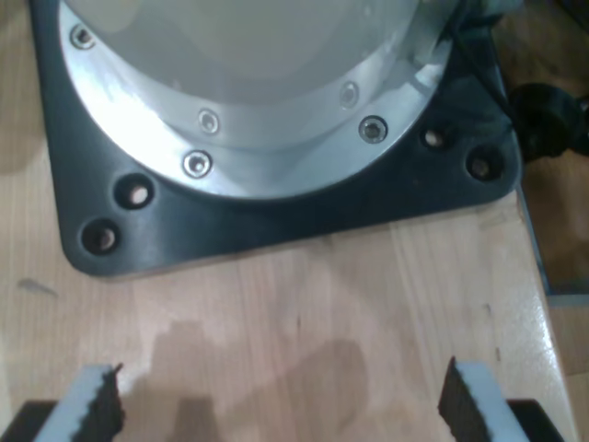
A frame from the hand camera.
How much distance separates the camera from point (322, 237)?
~0.178 metres
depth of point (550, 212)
~0.879 metres
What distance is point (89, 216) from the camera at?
~0.175 metres
